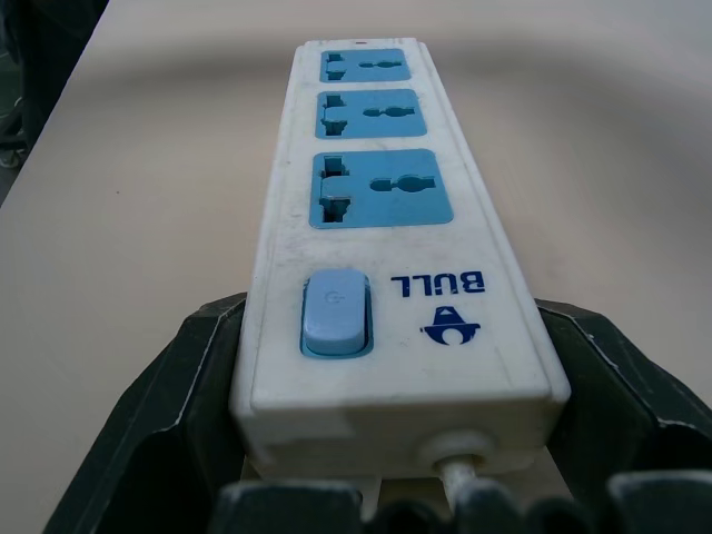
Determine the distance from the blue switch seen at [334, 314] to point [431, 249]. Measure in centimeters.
2.5 cm
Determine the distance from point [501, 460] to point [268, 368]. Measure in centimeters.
4.4 cm
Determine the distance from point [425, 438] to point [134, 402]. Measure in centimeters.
4.4 cm
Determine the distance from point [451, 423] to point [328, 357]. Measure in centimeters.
2.2 cm
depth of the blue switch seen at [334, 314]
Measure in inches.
2.9 in
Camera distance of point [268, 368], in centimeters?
6.9 cm
